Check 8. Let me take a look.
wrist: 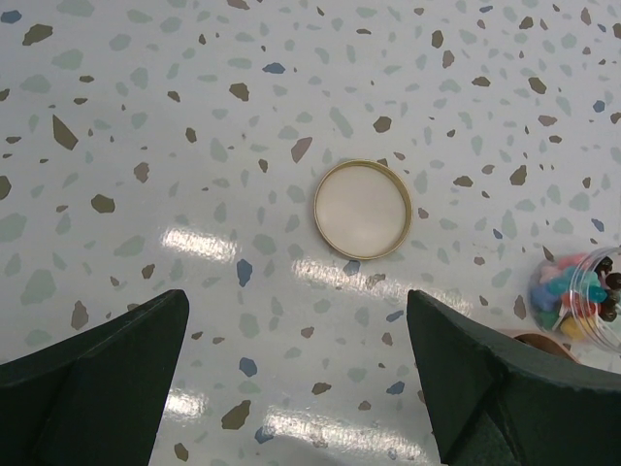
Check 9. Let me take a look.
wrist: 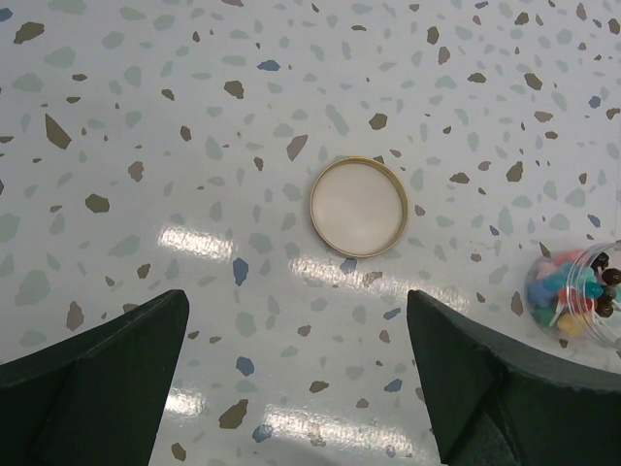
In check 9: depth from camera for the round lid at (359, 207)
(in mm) 326
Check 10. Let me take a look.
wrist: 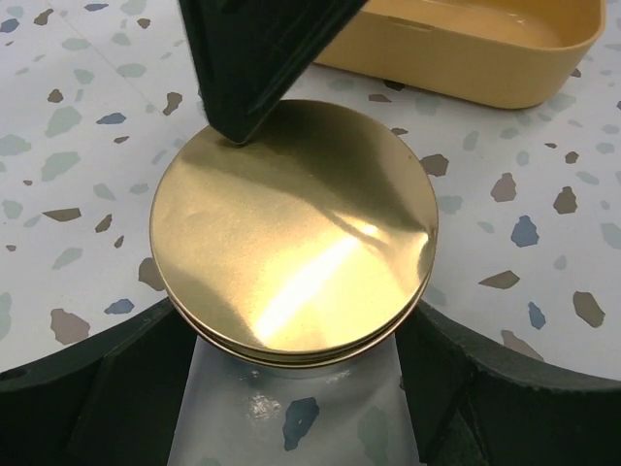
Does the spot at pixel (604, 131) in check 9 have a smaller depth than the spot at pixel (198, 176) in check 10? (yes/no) no
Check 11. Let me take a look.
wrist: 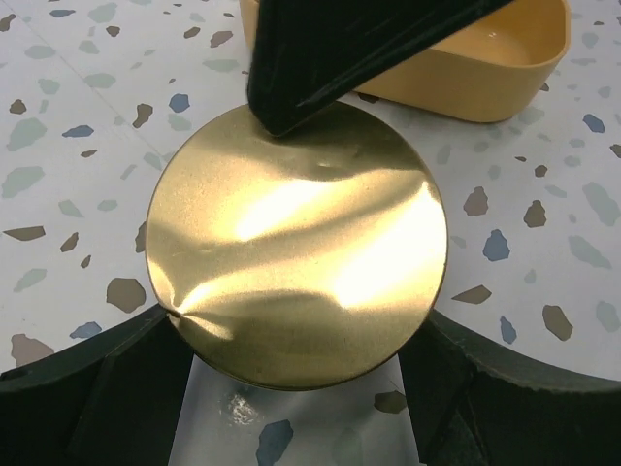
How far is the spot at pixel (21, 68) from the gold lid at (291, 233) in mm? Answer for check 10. 245
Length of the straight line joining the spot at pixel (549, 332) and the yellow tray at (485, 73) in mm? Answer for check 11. 129
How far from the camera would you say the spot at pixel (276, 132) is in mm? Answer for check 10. 119
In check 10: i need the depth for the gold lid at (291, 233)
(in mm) 103
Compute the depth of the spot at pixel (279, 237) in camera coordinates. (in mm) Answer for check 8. 313
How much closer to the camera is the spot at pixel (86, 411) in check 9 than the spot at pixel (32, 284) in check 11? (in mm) 82
